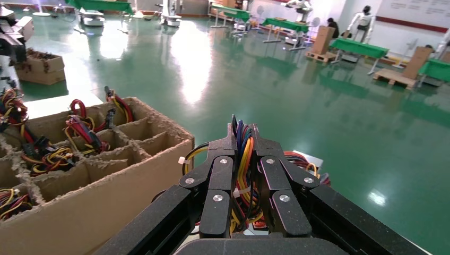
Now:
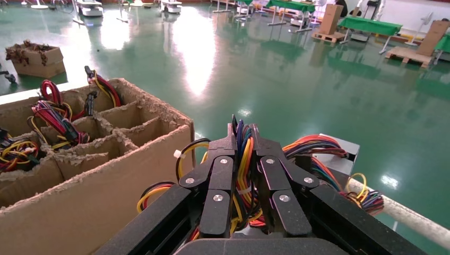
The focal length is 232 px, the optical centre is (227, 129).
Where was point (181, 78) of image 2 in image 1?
[178, 91]
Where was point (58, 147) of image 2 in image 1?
[86, 153]
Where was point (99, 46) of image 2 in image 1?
[99, 56]
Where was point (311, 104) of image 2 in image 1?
[302, 120]
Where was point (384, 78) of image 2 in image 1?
[371, 98]
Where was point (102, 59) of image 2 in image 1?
[101, 69]
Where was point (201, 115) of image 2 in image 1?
[196, 126]
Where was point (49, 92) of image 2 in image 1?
[77, 108]
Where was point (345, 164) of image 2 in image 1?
hidden
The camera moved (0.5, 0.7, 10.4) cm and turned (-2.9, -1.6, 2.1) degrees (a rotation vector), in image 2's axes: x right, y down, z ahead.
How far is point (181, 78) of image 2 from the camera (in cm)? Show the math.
Match in image 1: (178, 91)
Lens distortion: small
Without the rotation = (178, 91) rotated by (2.9, 1.6, -2.1) degrees = (183, 81)
Shift in y = 81 - 78 = 3 px, too small to triangulate
Depth by eye ≈ 310.6 cm
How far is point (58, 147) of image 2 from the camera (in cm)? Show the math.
Match in image 1: (86, 153)
Lens distortion: small
Without the rotation = (86, 153) rotated by (2.9, 1.6, -2.1) degrees = (96, 146)
Shift in x = 96 - 58 = 38 px
Pixels from centre = 96 - 227 = -131 px
Depth = (focal length × move right - pixels from centre × move ahead) / shift = (232 × 0.5 - (-131) × 10.4) / 38 = (116 - (-1362.4)) / 38 = 1478.4 / 38 = 38.9 cm
